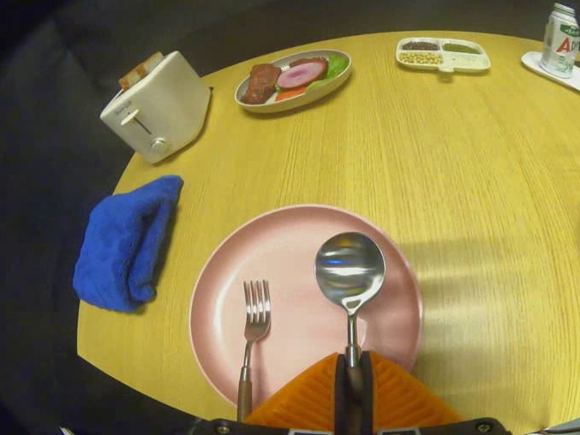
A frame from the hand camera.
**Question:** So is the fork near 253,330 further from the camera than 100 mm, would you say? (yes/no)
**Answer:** yes

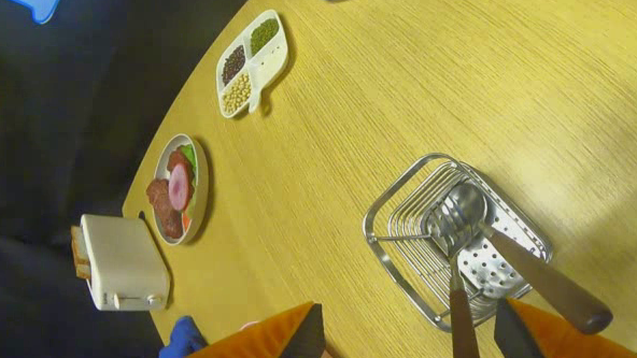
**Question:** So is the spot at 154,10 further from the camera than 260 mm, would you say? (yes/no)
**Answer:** yes

